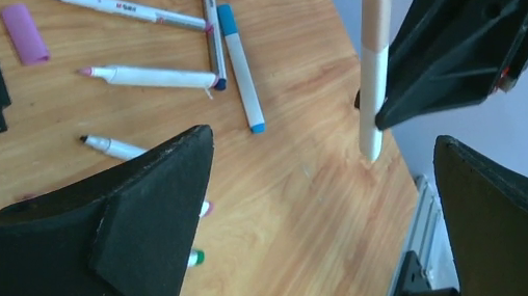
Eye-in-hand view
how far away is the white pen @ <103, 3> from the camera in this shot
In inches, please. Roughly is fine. 10 inches
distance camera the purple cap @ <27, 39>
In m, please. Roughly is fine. 0.21 metres
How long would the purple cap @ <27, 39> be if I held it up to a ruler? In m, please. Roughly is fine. 0.03 metres
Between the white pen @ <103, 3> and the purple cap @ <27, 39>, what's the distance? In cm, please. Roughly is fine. 6 centimetres
